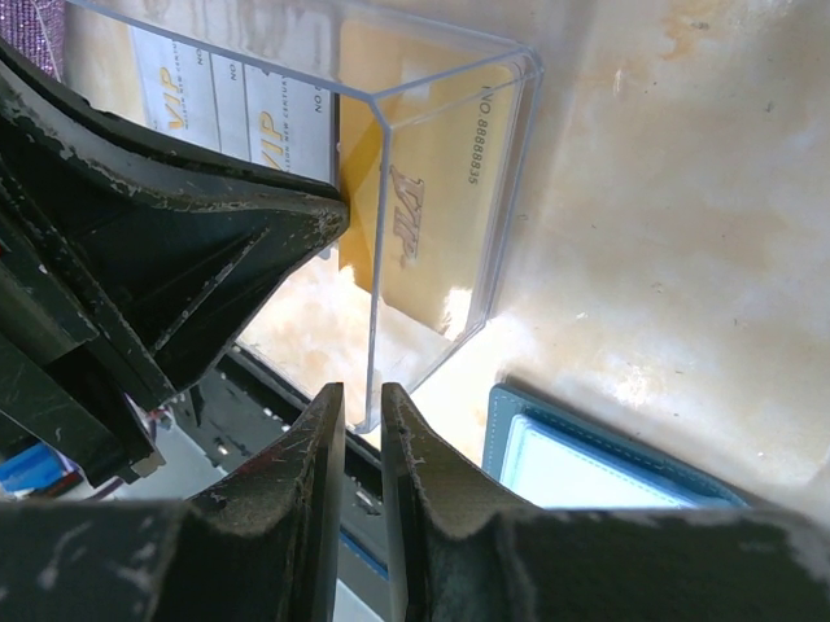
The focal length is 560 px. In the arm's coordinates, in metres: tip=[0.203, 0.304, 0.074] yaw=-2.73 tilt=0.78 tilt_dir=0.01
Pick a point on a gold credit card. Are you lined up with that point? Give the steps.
Gold credit card: pixel (448, 115)
Going straight down, the gripper lands at: (487, 303)
Error right in the picture ≈ -0.009 m
Error up in the picture ≈ 0.061 m
Picture right, in the arm's axes = (cos(yaw), sin(yaw)) = (cos(-2.73), sin(-2.73)) = (-0.916, -0.400)
Picture up, in the arm's axes = (-sin(yaw), cos(yaw)) = (0.400, -0.916)
Move = error right * picture right + error up * picture up = -0.009 * (-0.916, -0.400) + 0.061 * (0.400, -0.916) = (0.033, -0.052) m
New position = tip + move = (0.203, 0.304) + (0.033, -0.052) = (0.236, 0.252) m
Length of the move = sqrt(0.033^2 + (-0.052)^2) = 0.062 m
Lined up (within 0.02 m)? 0.062 >= 0.02, so no
